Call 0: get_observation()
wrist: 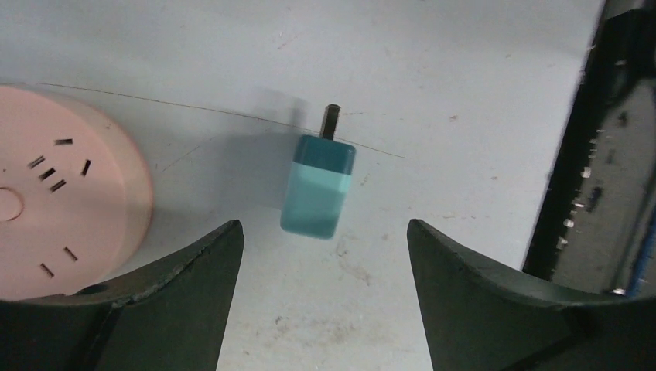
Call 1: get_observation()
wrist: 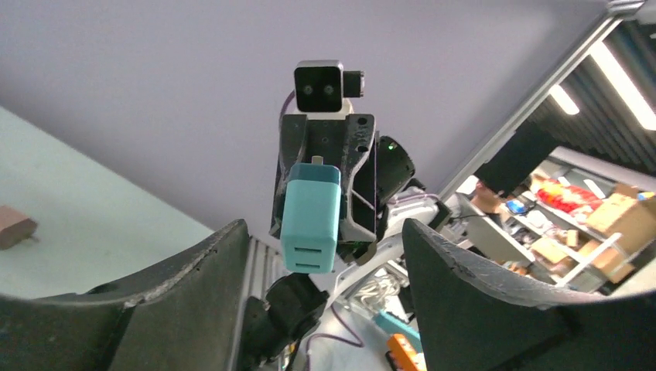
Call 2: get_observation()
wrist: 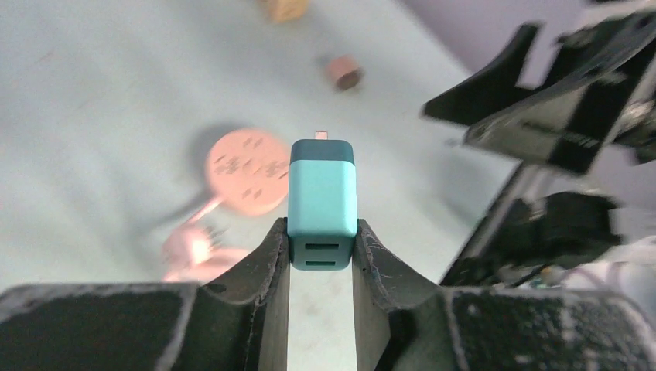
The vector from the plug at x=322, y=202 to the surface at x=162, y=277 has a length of 285 millimetres.
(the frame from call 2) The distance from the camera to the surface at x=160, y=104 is 406 millimetres.
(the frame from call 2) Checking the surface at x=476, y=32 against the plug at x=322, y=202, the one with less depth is the plug at x=322, y=202.
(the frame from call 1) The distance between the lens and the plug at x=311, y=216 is 157 millimetres.
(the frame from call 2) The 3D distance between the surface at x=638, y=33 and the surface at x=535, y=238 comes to 320 millimetres.
